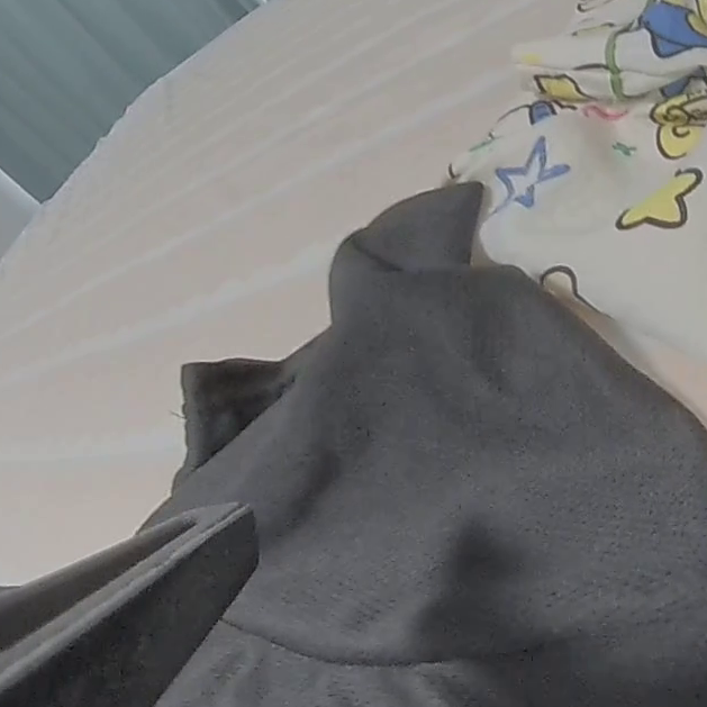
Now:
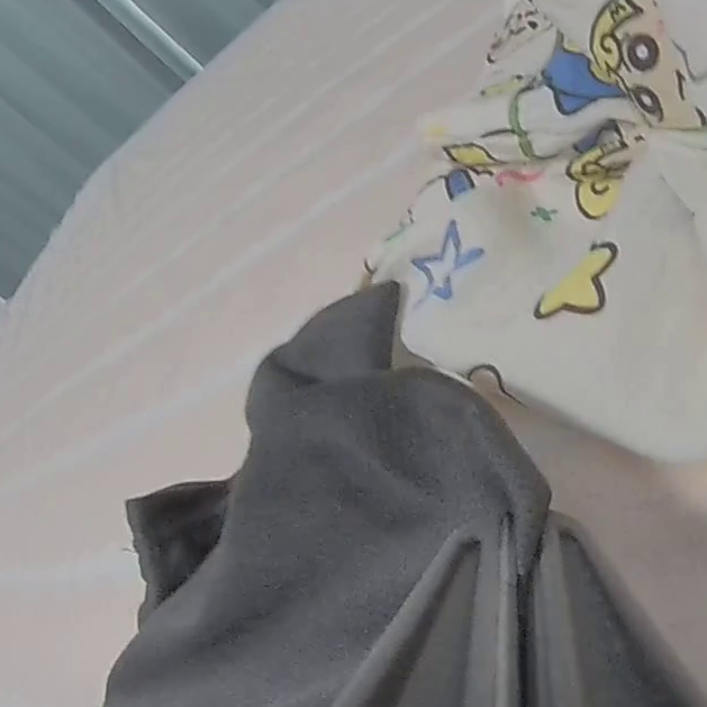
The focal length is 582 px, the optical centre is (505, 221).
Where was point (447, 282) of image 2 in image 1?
[530, 192]
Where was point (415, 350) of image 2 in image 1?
[491, 251]
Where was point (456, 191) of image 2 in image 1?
[539, 118]
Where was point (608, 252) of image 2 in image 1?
[694, 177]
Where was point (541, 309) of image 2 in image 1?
[623, 221]
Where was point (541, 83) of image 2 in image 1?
[638, 27]
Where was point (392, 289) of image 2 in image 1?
[477, 190]
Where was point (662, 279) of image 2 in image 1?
out of view
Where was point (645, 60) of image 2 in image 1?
out of view
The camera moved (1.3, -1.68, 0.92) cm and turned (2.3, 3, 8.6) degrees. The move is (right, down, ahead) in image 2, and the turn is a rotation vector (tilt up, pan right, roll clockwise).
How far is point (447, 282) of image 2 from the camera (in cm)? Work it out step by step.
Match in image 1: (530, 192)
Lens distortion: small
With the camera's turn undone = (530, 192) rotated by (-2.3, -3, -8.6) degrees = (497, 214)
Shift in y = 214 − 282 = -68 px
Pixels from centre = 214 − 221 = -7 px
Depth = (focal length × move down − pixels from centre × move ahead) / shift = (582 × (-1.68) − (-7) × 0.92) / (-68) = (-977.76 − (-6.44)) / (-68) = -971.32 / (-68) = 14.3 cm
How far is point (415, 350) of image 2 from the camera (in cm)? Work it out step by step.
Match in image 1: (491, 251)
Lens distortion: small
With the camera's turn undone = (491, 251) rotated by (-2.3, -3, -8.6) degrees = (467, 279)
Shift in y = 279 − 350 = -71 px
Pixels from centre = 279 − 221 = 58 px
Depth = (focal length × move down − pixels from centre × move ahead) / shift = (582 × (-1.68) − 58 × 0.92) / (-71) = (-977.76 − 53.36) / (-71) = -1031.12 / (-71) = 14.5 cm
